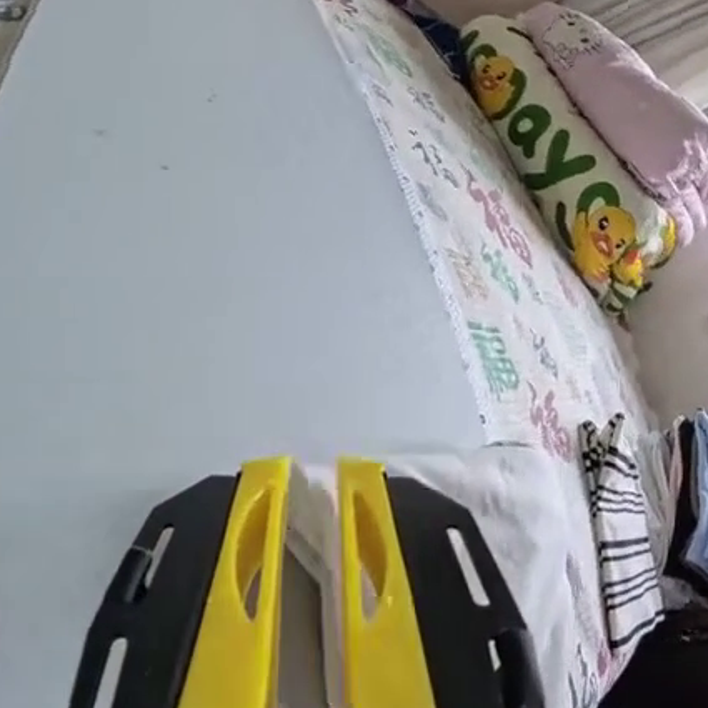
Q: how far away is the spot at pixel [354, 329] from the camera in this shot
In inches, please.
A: ~17.5 in.
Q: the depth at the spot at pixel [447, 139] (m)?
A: ~1.062 m.
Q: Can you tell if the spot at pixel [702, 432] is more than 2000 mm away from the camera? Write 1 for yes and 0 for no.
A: 0
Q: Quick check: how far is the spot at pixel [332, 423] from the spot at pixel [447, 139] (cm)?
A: ~93.0 cm.
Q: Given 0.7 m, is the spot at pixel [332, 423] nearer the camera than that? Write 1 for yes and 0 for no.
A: 1
